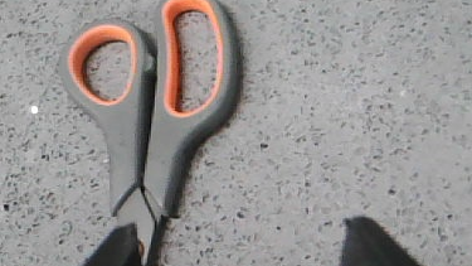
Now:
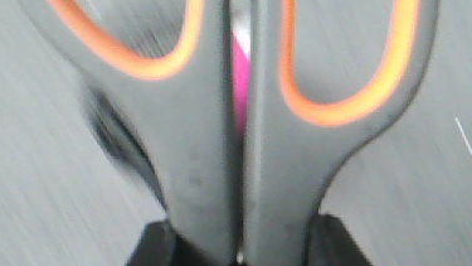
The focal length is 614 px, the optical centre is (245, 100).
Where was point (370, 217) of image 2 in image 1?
out of view
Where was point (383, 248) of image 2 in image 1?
out of view
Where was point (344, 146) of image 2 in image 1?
moved
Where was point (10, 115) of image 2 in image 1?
out of view
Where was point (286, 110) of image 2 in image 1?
moved
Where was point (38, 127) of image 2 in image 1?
out of view
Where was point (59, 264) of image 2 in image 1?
out of view
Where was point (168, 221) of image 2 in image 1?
on the gripper
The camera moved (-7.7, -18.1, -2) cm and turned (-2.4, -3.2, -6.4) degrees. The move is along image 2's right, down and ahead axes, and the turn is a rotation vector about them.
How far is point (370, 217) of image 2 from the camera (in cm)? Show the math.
In image 1: out of view, so can't triangulate
Depth ≈ 34.3 cm
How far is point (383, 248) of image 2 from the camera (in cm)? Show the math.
In image 1: out of view, so can't triangulate
Depth ≈ 33.3 cm
